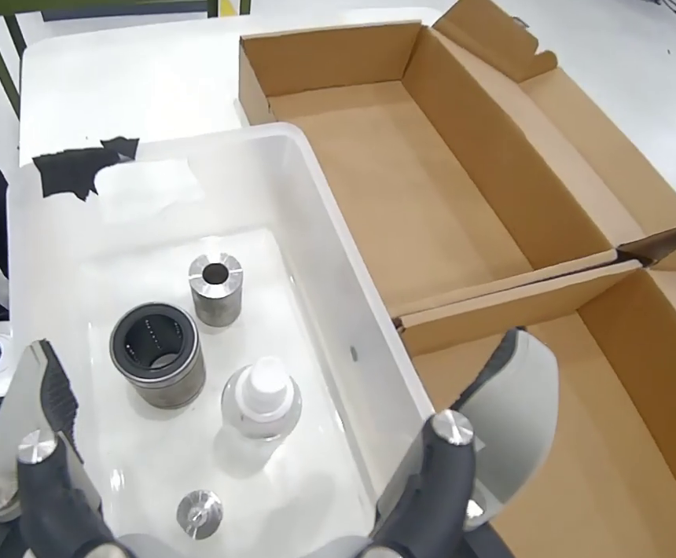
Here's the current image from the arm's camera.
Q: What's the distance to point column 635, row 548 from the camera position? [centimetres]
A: Point column 635, row 548 sits about 26.7 centimetres away.
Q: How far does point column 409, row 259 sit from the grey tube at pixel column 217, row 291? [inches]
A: Just about 7.1 inches.
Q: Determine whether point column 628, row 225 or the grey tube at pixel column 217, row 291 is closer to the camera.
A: Should be the grey tube at pixel column 217, row 291.
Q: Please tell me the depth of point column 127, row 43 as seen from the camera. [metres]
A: Maybe 0.442 metres.
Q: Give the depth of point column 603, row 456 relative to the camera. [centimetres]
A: 29.8 centimetres or so.
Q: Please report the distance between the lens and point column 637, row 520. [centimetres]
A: I'd estimate 27.8 centimetres.
